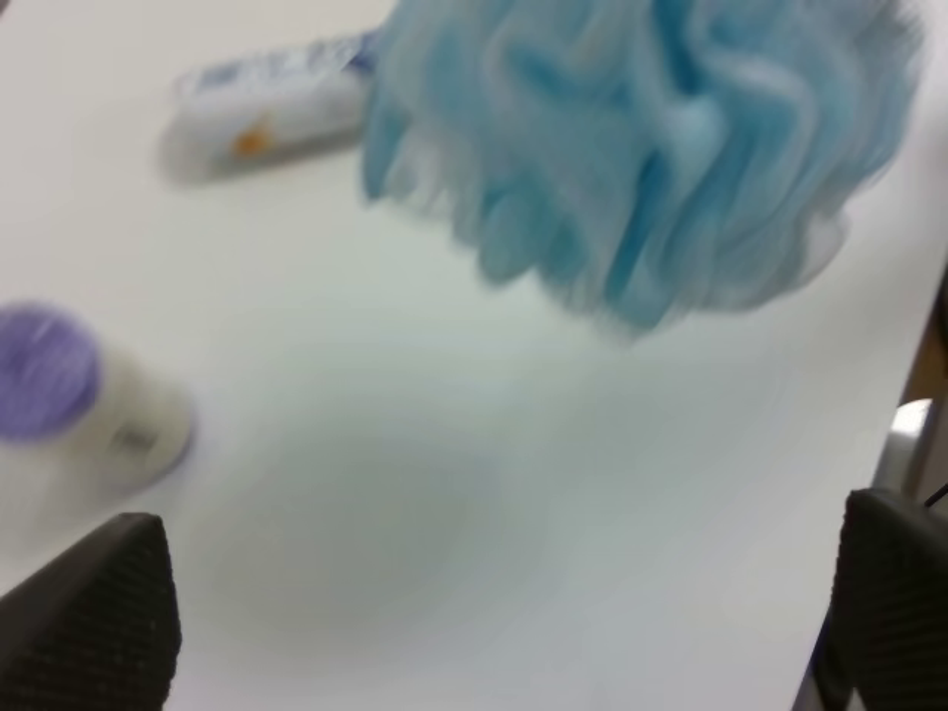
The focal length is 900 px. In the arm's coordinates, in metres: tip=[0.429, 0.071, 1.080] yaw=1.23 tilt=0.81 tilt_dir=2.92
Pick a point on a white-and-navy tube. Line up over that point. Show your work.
White-and-navy tube: at (274, 104)
Where the gripper would land: (581, 681)
Offset right in the picture ≈ -0.138 m
Offset up in the picture ≈ 0.288 m
Picture right, in the arm's axes = (cos(yaw), sin(yaw)) = (cos(1.23), sin(1.23)) = (0.334, 0.942)
Picture up, in the arm's axes = (-sin(yaw), cos(yaw)) = (-0.942, 0.334)
Move = offset right * picture right + offset up * picture up = -0.138 * (0.334, 0.942) + 0.288 * (-0.942, 0.334) = (-0.317, -0.034) m
Goal = tip + move = (0.429, 0.071) + (-0.317, -0.034) = (0.112, 0.037) m
Distance to move = sqrt((-0.317)^2 + (-0.034)^2) = 0.319 m
Lined up before moving (within 0.02 m)? 0.319 >= 0.02, so no
